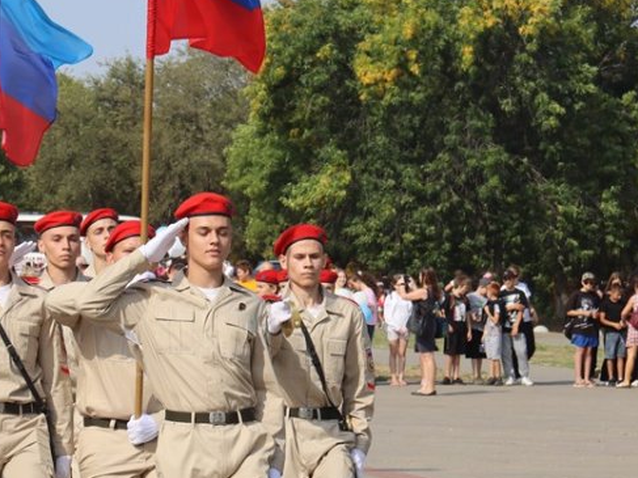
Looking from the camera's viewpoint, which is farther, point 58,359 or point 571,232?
point 571,232

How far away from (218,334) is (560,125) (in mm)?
44595

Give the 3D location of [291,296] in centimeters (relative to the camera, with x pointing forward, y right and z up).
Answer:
(990, -14, -29)

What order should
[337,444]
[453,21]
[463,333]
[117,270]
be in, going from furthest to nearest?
[453,21], [463,333], [337,444], [117,270]

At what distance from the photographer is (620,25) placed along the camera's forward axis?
57.4 meters

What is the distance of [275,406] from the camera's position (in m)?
9.33

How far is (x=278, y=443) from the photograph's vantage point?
9.49 metres

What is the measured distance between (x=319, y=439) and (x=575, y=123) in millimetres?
43958

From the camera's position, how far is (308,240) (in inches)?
382

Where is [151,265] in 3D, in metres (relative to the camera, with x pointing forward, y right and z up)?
(7.78, -0.65, -0.10)

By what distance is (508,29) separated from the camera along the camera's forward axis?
51806mm

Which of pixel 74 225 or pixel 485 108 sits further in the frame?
pixel 485 108

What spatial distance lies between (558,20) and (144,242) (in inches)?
1749

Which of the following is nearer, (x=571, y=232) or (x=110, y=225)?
(x=110, y=225)

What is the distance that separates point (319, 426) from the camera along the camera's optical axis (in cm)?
949

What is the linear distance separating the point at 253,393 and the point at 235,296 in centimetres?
39

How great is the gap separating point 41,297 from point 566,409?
18648 millimetres

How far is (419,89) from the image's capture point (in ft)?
171

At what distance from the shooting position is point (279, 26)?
5496 cm

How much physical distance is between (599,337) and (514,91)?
20136 mm

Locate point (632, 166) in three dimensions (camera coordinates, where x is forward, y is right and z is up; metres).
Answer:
(54.27, 8.51, 1.96)

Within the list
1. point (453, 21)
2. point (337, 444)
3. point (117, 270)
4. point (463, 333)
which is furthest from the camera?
point (453, 21)

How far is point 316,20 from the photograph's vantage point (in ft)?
179
